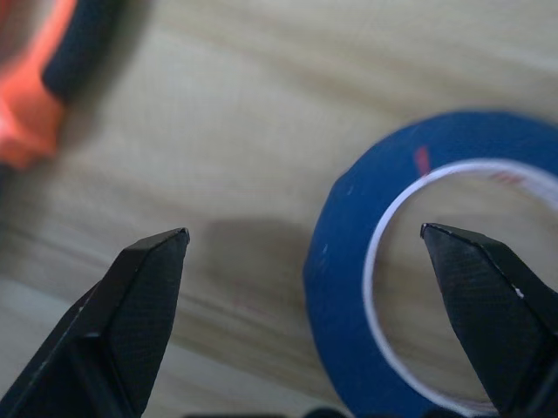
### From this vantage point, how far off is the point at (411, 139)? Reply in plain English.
The point at (411, 139) sits 4.4 inches from the camera.

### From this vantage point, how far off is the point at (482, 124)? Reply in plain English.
The point at (482, 124) sits 4.3 inches from the camera.

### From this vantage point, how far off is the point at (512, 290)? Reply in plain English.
The point at (512, 290) sits 2.6 inches from the camera.

